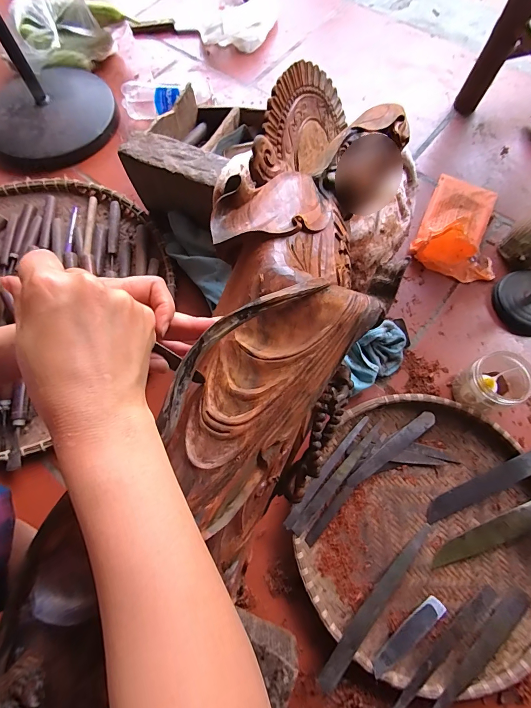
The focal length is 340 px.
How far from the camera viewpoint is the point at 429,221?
23.97 inches

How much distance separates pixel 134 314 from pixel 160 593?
14.7cm

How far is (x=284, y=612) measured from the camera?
43.4cm

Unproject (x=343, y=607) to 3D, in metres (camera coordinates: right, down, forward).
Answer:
(0.098, 0.320, 0.424)

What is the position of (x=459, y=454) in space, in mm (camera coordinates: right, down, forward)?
(279, 144, 483)

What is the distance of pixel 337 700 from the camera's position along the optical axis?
39.4 cm

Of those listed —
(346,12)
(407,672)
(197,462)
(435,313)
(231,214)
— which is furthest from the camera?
(346,12)

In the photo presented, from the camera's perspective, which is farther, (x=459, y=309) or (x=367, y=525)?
(x=459, y=309)

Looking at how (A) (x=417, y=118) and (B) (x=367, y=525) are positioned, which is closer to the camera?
(B) (x=367, y=525)

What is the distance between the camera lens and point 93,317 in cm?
18.5

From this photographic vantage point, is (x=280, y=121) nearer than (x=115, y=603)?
No

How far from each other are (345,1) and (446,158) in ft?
1.86

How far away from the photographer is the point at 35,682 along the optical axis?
193 millimetres

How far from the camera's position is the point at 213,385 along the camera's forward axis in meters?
0.26

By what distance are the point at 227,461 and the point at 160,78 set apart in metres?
0.94

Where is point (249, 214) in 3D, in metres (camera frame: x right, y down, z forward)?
(-0.014, -0.122, 0.295)

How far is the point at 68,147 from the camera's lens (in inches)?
26.66

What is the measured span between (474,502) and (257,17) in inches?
42.57

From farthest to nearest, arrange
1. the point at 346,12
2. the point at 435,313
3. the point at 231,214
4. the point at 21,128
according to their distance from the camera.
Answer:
the point at 346,12, the point at 21,128, the point at 435,313, the point at 231,214

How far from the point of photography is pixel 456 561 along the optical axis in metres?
0.44

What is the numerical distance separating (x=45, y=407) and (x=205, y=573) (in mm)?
120

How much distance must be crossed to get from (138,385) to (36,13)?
0.96 m

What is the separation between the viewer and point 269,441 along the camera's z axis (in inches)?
9.92
